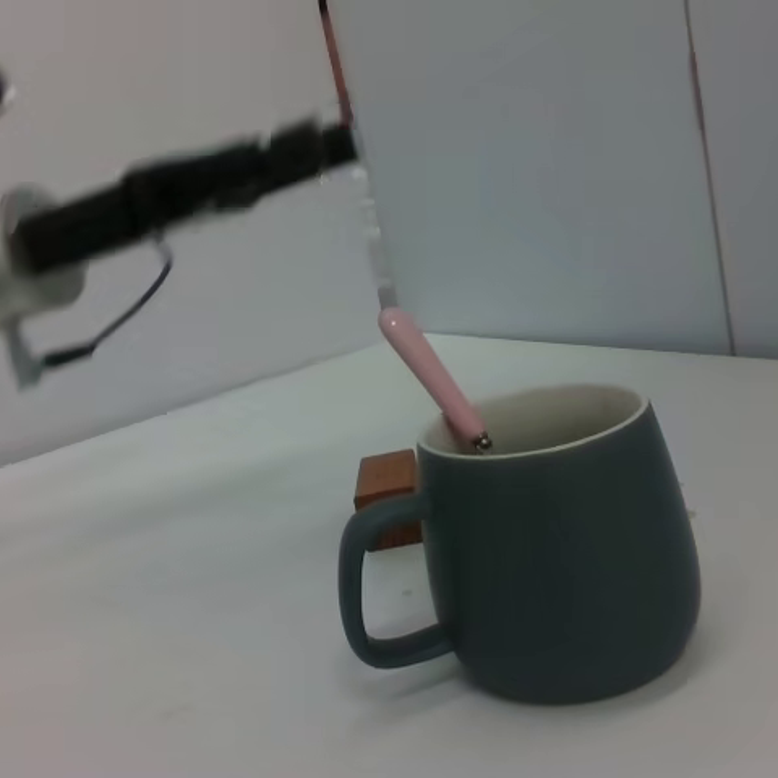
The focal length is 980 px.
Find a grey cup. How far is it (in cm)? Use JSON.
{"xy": [555, 550], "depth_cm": 30.5}
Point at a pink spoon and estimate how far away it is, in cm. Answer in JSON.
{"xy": [431, 378], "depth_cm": 36.0}
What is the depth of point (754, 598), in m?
0.36
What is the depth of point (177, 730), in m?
0.36
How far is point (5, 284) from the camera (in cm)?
44.3
